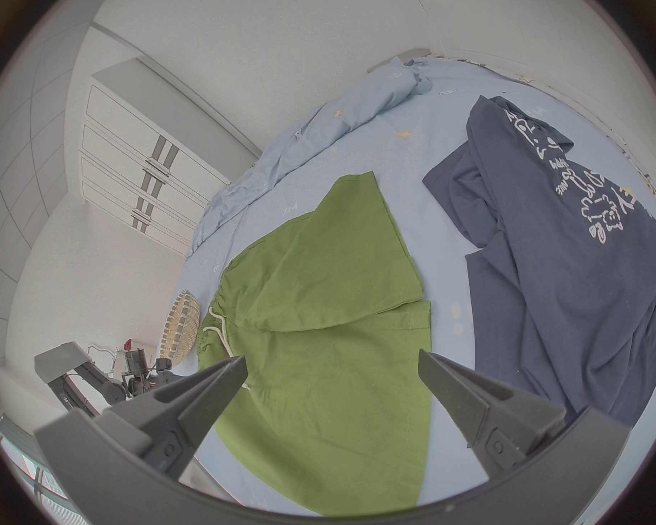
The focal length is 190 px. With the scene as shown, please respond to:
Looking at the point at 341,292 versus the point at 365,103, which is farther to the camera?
the point at 365,103

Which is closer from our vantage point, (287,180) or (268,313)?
(268,313)

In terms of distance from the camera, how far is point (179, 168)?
42.35 inches

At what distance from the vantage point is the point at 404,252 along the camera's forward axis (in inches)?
9.03

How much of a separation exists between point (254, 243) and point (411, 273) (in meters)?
0.420

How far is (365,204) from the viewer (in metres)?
0.305

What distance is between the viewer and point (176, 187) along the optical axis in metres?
1.216

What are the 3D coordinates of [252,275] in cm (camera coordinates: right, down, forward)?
(-16.5, 2.9, 38.4)

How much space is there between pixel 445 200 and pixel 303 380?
31.6cm

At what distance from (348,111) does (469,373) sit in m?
0.664

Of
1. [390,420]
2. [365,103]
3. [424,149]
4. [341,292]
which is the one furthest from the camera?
[365,103]

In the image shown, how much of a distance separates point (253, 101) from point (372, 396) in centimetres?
185.2

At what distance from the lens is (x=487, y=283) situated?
0.154 metres

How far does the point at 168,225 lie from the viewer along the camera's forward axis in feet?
5.184

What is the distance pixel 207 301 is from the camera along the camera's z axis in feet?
1.802

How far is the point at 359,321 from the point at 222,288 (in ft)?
1.242

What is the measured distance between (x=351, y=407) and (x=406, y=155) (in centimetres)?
41.6

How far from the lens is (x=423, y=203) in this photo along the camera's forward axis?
0.819ft

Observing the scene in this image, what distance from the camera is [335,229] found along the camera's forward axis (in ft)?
1.019

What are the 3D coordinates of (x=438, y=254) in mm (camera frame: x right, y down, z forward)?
(135, -10, 205)

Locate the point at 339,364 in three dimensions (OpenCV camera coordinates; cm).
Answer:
(1.4, 12.3, 20.7)

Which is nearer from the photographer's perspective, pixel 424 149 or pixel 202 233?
pixel 424 149

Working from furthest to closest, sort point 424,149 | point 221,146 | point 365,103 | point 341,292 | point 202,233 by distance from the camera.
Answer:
point 221,146 → point 202,233 → point 365,103 → point 424,149 → point 341,292
